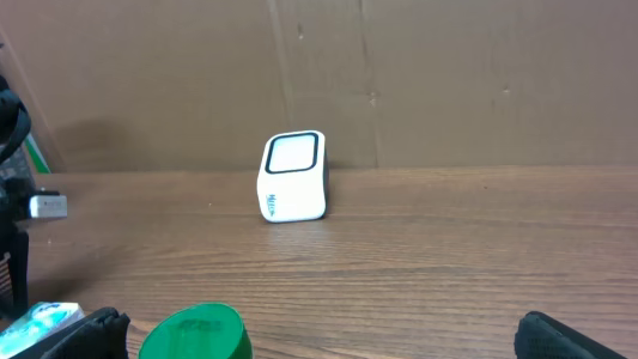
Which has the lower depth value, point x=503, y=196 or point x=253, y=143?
Should be point x=503, y=196.
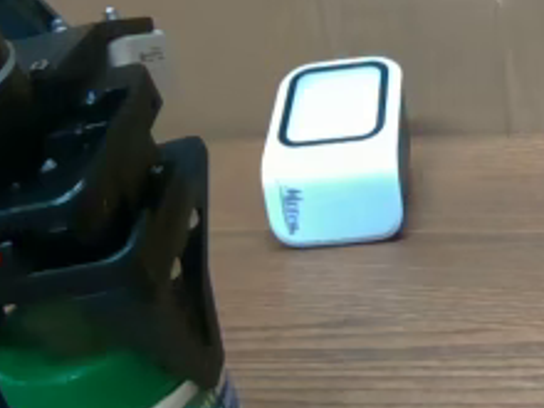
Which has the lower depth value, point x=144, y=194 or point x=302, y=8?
Should be point x=144, y=194.
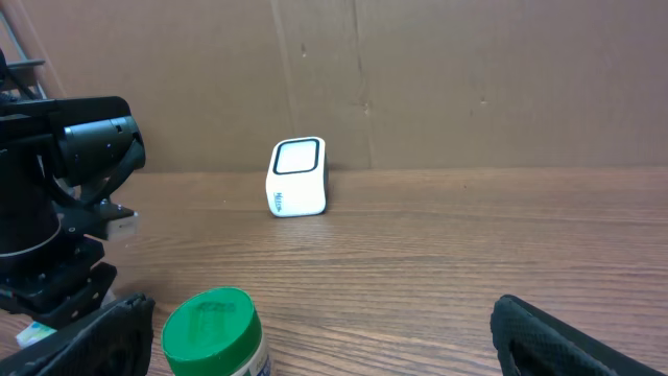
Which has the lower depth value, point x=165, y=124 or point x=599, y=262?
Should be point x=599, y=262.
